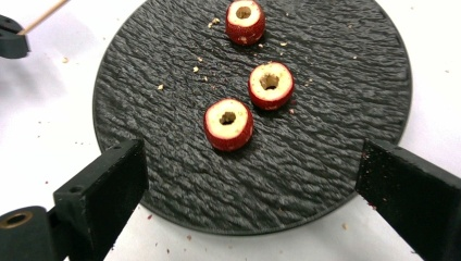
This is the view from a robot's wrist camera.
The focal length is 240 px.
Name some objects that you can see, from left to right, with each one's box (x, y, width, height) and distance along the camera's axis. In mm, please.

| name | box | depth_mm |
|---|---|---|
| black round slate plate | [94, 0, 317, 235] | 178 |
| red cored fruit | [203, 99, 50, 52] | 144 |
| red cored fruit | [226, 0, 39, 46] | 163 |
| red cored fruit | [248, 62, 47, 48] | 155 |

